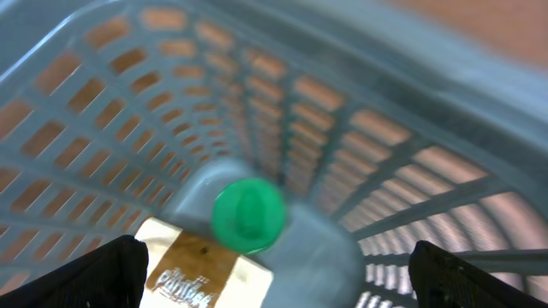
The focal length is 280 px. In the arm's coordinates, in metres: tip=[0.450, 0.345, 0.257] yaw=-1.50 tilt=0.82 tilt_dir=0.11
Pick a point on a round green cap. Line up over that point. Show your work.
Round green cap: at (248, 213)
Spot straight below the gripper: (281, 258)
Gap right in the picture ≈ -0.028 m
Gap up in the picture ≈ 0.038 m
Picture right, in the arm's axes = (cos(yaw), sin(yaw)) = (cos(-1.50), sin(-1.50)) = (0.071, -0.997)
Picture up, in the arm's axes = (-sin(yaw), cos(yaw)) = (0.997, 0.071)
Move = gap right × picture right + gap up × picture up = -0.028 × (0.071, -0.997) + 0.038 × (0.997, 0.071) = (0.036, 0.031) m
New position = tip + move = (0.450, 0.345) + (0.036, 0.031) = (0.486, 0.376) m
Distance to move = √(0.036² + 0.031²) = 0.048 m
Already lined up (within 0.02 m)? 0.048 ≥ 0.02, so no
